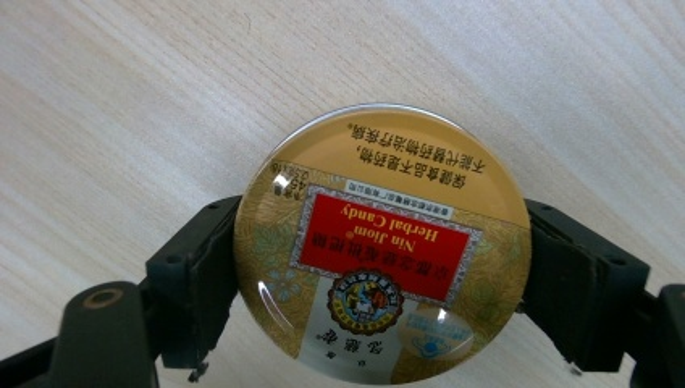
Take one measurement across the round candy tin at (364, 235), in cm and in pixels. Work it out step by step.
True span ≈ 5.9 cm
Edges: (254, 180), (512, 310)
Span in the image = √((512 - 254)² + (310 - 180)²) = 289 px
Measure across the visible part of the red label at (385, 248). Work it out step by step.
True span ≈ 3.1 cm
Edges: (308, 227), (456, 268)
Span in the image = √((456 - 308)² + (268 - 227)²) = 154 px
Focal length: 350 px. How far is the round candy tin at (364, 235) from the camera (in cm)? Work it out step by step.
Depth = focal length · true span / span in the image = 350 · 5.9 / 289 = 7.1 cm
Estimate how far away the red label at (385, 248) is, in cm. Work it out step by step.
Depth = focal length · true span / span in the image = 350 · 3.1 / 154 = 7.0 cm
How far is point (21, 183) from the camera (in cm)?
10.7
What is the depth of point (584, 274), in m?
0.063
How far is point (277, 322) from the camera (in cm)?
7.5
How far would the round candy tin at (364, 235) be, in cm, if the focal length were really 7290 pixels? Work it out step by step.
Depth = focal length · true span / span in the image = 7290 · 5.9 / 289 = 148.8 cm
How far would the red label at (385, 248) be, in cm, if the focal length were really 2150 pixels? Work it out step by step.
Depth = focal length · true span / span in the image = 2150 · 3.1 / 154 = 43.3 cm
